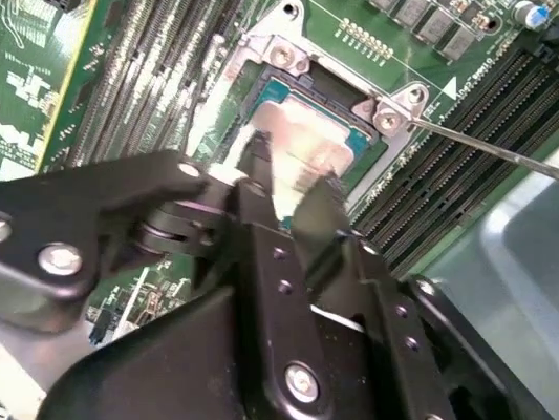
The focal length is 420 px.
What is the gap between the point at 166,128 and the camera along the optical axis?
0.161 m

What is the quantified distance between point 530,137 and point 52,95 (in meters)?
0.185

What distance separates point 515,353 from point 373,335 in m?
0.091

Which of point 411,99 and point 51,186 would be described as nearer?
point 51,186

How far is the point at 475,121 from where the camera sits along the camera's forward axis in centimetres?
16.2

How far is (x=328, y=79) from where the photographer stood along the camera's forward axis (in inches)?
6.01

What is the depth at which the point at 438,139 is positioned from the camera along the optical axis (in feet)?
0.534

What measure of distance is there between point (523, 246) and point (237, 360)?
14.5 cm

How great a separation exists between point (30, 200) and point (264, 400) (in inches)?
2.05

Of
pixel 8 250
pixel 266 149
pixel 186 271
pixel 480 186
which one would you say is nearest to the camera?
pixel 8 250

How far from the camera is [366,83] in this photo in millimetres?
151

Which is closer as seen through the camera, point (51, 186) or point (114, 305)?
point (51, 186)

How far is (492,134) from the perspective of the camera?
0.167 m

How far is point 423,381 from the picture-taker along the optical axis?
77mm

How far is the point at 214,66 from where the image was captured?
0.488 feet

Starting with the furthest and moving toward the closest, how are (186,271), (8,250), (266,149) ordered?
(186,271)
(266,149)
(8,250)

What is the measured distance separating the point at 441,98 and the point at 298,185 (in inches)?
2.46

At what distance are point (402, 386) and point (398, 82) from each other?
114mm

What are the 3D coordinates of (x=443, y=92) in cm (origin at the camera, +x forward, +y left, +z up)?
(15.7, -6.1, 4.3)

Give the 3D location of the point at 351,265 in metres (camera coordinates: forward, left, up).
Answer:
(0.112, -0.019, -0.015)

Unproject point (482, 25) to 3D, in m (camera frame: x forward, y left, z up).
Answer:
(0.144, -0.069, 0.062)

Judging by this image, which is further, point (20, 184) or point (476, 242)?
point (476, 242)

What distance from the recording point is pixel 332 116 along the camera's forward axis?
6.20 inches
